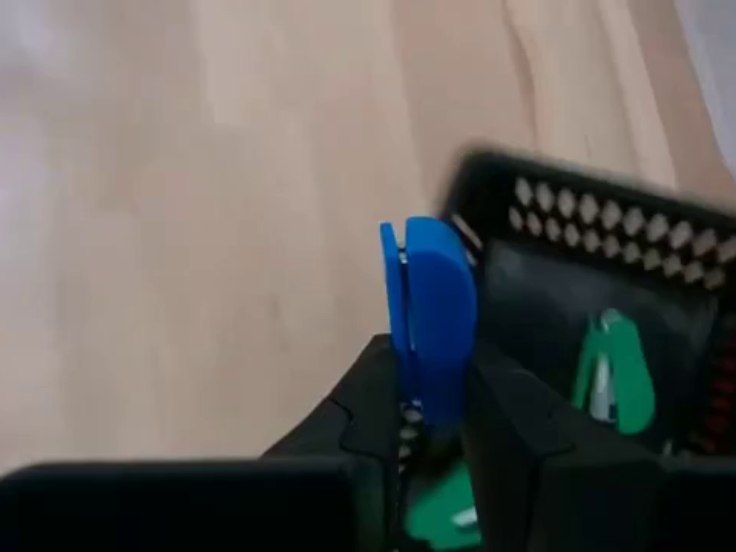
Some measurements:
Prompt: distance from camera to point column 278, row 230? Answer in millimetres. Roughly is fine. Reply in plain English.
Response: Maybe 226 mm.

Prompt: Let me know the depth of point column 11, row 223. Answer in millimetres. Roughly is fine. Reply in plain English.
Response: Around 263 mm.

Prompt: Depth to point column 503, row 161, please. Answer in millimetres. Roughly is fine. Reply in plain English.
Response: 150 mm, roughly.

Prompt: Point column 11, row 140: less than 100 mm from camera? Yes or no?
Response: No.

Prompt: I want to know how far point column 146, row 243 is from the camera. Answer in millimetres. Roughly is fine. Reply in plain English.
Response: About 241 mm from the camera.

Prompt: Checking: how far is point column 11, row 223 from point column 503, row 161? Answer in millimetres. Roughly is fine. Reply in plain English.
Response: About 253 mm, straight-line.

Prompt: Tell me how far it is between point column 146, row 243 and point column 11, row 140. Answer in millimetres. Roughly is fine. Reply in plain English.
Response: That's roughly 104 mm.

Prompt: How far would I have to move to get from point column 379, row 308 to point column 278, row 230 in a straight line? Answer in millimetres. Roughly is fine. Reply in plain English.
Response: Straight line: 59 mm.

